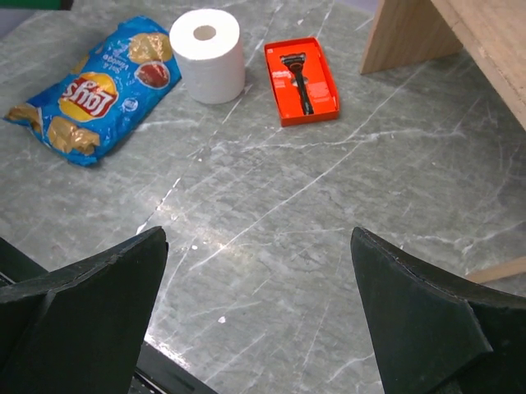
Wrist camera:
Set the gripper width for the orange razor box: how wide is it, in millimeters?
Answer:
~105 millimetres
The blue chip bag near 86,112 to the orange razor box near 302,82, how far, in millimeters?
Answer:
~363 millimetres
